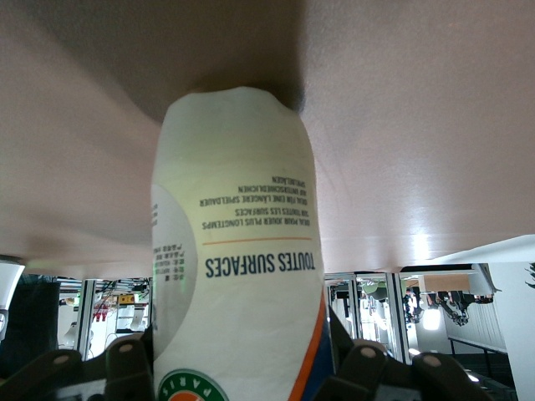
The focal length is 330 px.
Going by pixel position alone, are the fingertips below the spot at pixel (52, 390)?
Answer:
no
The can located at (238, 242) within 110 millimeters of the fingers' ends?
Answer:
yes
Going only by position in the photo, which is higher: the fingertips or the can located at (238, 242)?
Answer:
the can located at (238, 242)
